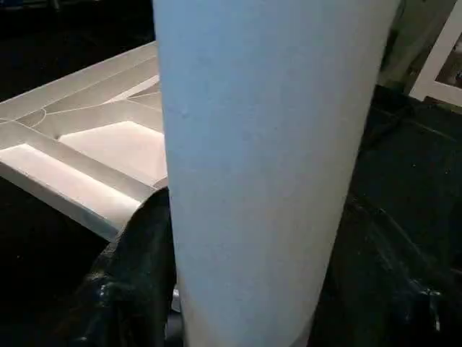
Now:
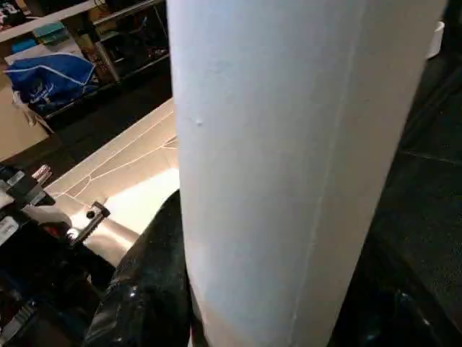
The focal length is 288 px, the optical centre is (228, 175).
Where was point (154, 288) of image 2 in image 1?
on the gripper
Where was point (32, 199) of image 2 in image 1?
out of view
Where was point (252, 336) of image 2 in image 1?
out of view
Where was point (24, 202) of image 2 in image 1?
out of view
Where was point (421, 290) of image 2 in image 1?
on the gripper
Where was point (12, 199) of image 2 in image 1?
out of view
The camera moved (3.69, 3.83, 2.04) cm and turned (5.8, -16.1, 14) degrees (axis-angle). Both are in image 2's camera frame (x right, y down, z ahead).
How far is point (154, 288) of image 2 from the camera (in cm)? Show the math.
Same point in image 1: it moves with the camera, so can't triangulate
Depth by eye: about 6.2 cm
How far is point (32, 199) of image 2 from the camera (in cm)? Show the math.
Same point in image 1: out of view, so can't triangulate
Depth by eye: about 21.6 cm
